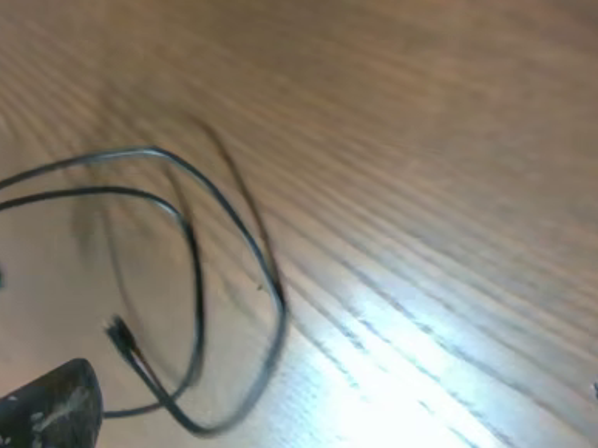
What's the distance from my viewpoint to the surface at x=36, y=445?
3.3 inches

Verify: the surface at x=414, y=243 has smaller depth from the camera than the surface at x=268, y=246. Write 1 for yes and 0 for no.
1

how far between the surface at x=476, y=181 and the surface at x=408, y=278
2.2 inches

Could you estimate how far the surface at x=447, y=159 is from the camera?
8.7 inches

